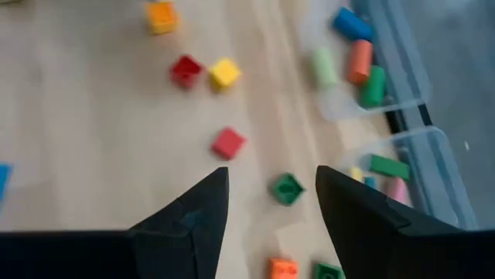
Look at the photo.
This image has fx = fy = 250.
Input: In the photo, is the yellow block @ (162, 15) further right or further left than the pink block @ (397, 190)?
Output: Left
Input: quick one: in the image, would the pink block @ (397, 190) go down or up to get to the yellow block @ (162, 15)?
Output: Up
